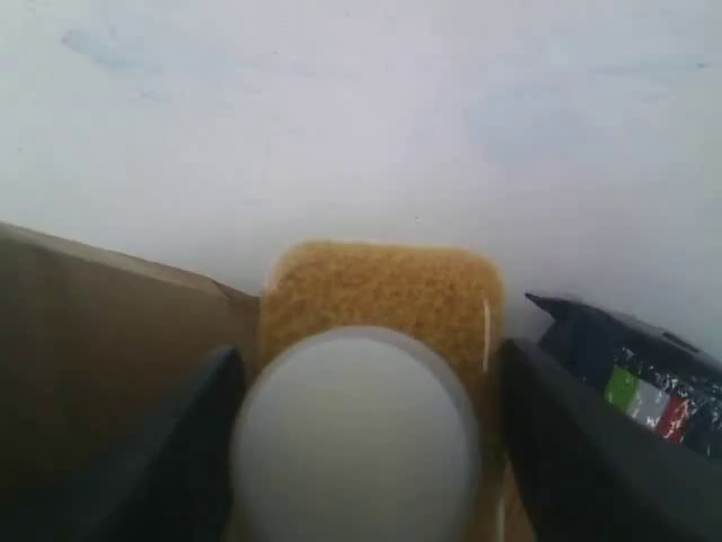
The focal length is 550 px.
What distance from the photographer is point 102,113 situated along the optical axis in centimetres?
27.9

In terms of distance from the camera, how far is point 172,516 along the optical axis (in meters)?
0.068

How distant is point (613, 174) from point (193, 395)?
0.208m

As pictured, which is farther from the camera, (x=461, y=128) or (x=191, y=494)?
(x=461, y=128)

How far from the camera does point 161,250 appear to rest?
257mm

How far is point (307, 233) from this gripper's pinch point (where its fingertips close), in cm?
13.9

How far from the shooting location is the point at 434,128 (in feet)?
0.839

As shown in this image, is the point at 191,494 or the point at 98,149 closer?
the point at 191,494

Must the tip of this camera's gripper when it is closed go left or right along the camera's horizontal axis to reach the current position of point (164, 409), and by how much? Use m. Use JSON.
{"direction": "left", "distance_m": 0.030}

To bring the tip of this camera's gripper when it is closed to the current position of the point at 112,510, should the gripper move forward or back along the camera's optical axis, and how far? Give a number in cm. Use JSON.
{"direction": "back", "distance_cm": 6.0}

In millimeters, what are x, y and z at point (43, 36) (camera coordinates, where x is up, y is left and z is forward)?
(110, 166, 294)

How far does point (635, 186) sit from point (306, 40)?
0.166 m

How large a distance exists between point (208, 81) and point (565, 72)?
0.556 ft

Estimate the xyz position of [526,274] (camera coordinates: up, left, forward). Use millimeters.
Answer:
(-12, -71, 236)

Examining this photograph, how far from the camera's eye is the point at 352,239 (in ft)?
0.816

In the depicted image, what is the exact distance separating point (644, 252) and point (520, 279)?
0.051 meters

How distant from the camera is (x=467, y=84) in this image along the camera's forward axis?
258mm

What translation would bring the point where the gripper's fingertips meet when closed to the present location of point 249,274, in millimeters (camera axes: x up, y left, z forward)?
(19, 49, 131)

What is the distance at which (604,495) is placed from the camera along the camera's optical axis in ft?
0.225

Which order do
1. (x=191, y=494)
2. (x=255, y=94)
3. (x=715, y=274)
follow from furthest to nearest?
(x=255, y=94), (x=715, y=274), (x=191, y=494)

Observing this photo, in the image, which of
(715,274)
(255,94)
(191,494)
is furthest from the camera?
(255,94)

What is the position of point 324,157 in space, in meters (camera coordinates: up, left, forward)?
(0.042, 0.016, 0.260)

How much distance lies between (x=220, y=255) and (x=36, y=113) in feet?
0.412

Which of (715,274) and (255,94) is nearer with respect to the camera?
(715,274)

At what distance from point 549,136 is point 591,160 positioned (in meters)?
0.021

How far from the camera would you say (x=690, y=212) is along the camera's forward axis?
23.1 cm

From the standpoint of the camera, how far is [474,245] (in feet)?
0.792
